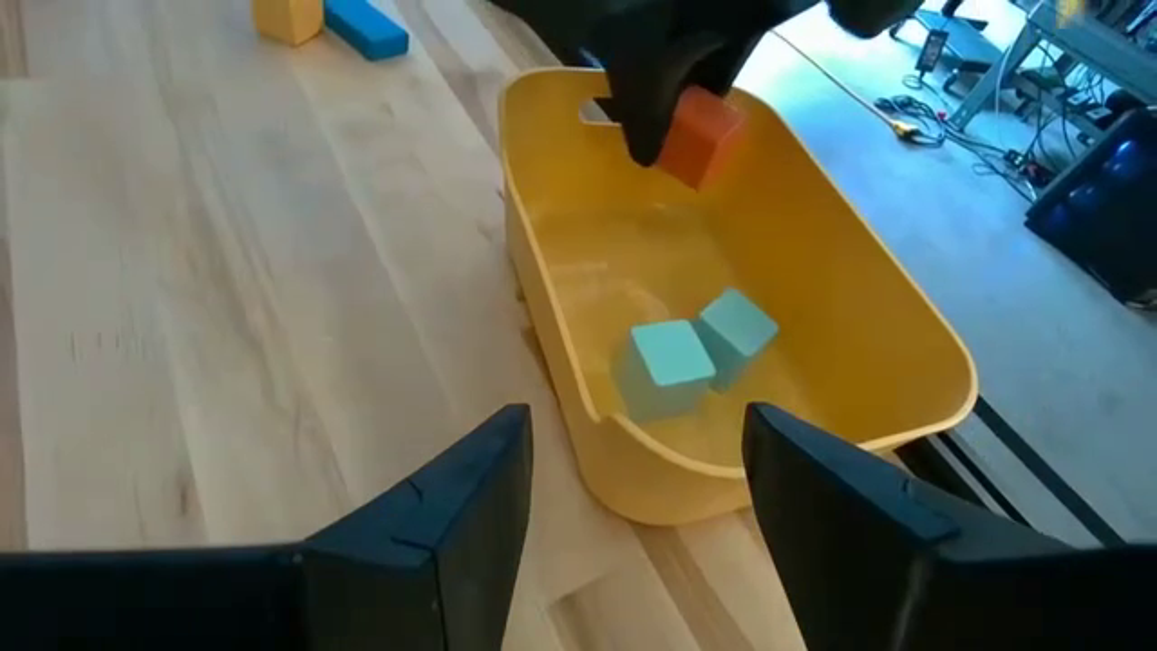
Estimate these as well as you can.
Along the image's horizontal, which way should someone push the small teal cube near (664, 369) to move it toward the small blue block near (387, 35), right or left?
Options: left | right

left

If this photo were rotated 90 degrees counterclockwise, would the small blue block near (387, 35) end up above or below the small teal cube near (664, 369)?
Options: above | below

below

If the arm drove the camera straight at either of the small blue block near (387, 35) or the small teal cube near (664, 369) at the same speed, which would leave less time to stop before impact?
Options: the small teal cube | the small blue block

the small teal cube

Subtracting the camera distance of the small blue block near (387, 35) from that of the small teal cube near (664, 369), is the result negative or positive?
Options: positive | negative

negative

